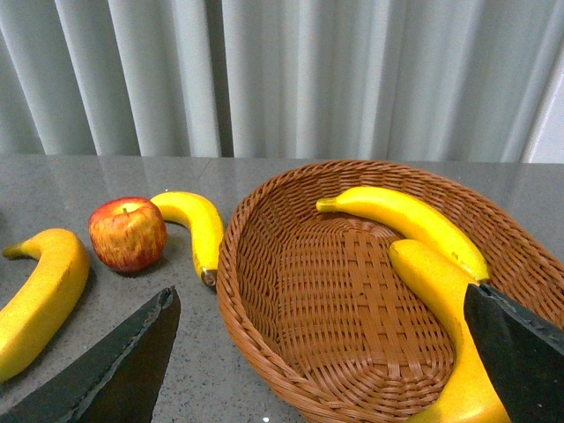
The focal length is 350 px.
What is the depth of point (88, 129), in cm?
65.9
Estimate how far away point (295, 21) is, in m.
0.54
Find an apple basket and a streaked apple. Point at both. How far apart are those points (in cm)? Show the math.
Apple basket: pixel (320, 315), depth ≈ 28.8 cm
Streaked apple: pixel (126, 226), depth ≈ 32.6 cm
Offset across the image ≈ 19.1 cm
Depth offset = 32.6 - 28.8 = 3.8 cm
Distance = √(offset across the image² + depth offset²) = √(19.1² + 3.8²) = 19.5 cm
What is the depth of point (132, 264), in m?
0.34
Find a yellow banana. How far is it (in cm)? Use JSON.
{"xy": [189, 209], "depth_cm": 39.5}
